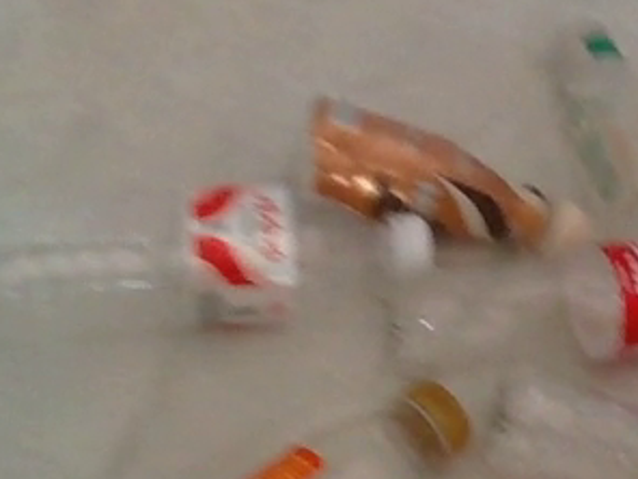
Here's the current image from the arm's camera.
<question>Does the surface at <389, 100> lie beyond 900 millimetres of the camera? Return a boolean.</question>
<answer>false</answer>
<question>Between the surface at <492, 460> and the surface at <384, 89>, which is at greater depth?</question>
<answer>The surface at <384, 89> sits farther back.</answer>
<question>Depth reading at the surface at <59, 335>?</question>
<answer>437 millimetres.</answer>
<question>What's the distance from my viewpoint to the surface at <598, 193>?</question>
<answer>Close to 494 millimetres.</answer>
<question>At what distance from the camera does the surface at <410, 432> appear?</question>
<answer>Somewhere near 398 millimetres.</answer>
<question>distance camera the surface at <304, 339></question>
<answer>The camera is 446 millimetres from the surface at <304, 339>.</answer>
